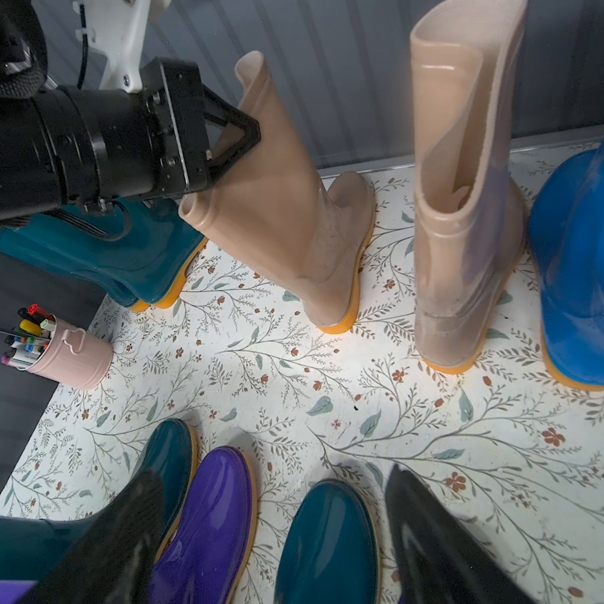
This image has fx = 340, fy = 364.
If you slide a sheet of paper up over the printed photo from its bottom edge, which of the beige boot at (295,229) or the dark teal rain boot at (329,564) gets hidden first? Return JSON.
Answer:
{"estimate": "the dark teal rain boot"}
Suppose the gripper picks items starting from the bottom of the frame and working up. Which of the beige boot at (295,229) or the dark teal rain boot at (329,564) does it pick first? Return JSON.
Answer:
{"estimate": "the dark teal rain boot"}
